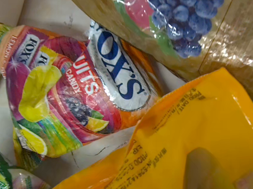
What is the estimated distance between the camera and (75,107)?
0.589 ft

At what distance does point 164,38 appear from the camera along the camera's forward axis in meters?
0.138

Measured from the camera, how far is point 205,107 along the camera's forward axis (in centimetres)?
9.7

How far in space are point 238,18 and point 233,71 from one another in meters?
0.031

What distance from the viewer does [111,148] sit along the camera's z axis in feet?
0.672

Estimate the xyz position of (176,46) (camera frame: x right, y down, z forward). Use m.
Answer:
(0.034, -0.030, 0.136)

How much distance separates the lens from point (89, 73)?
17.6 centimetres

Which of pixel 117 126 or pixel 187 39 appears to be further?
pixel 117 126

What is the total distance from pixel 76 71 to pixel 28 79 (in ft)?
0.161

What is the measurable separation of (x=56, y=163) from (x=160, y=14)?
16.8 cm

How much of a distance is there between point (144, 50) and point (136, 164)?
0.294ft

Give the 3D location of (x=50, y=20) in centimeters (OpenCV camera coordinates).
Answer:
(-8.0, -7.7, 27.4)

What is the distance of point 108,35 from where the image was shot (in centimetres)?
18.5

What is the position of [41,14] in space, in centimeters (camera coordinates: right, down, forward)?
(-9.1, -8.4, 28.0)

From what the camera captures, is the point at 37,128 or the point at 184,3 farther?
the point at 37,128

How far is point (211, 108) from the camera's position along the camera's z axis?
96mm

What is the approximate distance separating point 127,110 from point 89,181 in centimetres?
6.9

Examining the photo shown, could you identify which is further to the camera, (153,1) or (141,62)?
(141,62)

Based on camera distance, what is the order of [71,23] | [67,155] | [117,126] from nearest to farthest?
1. [117,126]
2. [67,155]
3. [71,23]

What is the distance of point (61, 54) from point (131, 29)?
83 mm

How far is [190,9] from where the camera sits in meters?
0.127

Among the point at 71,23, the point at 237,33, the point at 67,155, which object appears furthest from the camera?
the point at 71,23

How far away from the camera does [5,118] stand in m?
0.261
